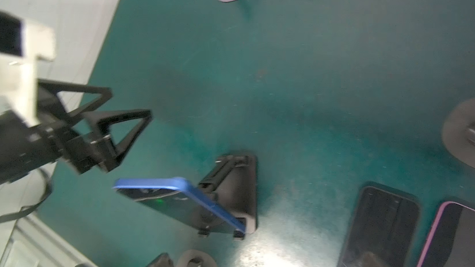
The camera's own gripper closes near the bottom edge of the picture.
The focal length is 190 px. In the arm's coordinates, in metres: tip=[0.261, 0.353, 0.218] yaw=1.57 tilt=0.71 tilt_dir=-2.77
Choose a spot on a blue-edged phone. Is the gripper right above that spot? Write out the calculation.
Blue-edged phone: pixel (185, 201)
Where the gripper would land: (304, 217)
Error right in the picture ~ -0.088 m
Error up in the picture ~ 0.025 m
Picture right, in the arm's axes = (cos(yaw), sin(yaw)) = (cos(1.57), sin(1.57)) = (0.001, 1.000)
Picture up, in the arm's axes = (-sin(yaw), cos(yaw)) = (-1.000, 0.001)
Move = error right * picture right + error up * picture up = -0.088 * (0.001, 1.000) + 0.025 * (-1.000, 0.001) = (-0.025, -0.088) m
Target = tip + move = (0.261, 0.353) + (-0.025, -0.088) = (0.236, 0.265) m
Distance to move = sqrt((-0.025)**2 + (-0.088)**2) = 0.091 m
Lined up (within 0.02 m)? 0.091 >= 0.02, so no
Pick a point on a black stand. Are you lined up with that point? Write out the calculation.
Black stand: pixel (238, 189)
Where the gripper would land: (304, 217)
Error right in the picture ~ -0.102 m
Error up in the picture ~ 0.037 m
Picture right, in the arm's axes = (cos(yaw), sin(yaw)) = (cos(1.57), sin(1.57)) = (0.001, 1.000)
Picture up, in the arm's axes = (-sin(yaw), cos(yaw)) = (-1.000, 0.001)
Move = error right * picture right + error up * picture up = -0.102 * (0.001, 1.000) + 0.037 * (-1.000, 0.001) = (-0.037, -0.102) m
Target = tip + move = (0.261, 0.353) + (-0.037, -0.102) = (0.224, 0.251) m
Distance to move = sqrt((-0.037)**2 + (-0.102)**2) = 0.109 m
Lined up (within 0.02 m)? 0.109 >= 0.02, so no
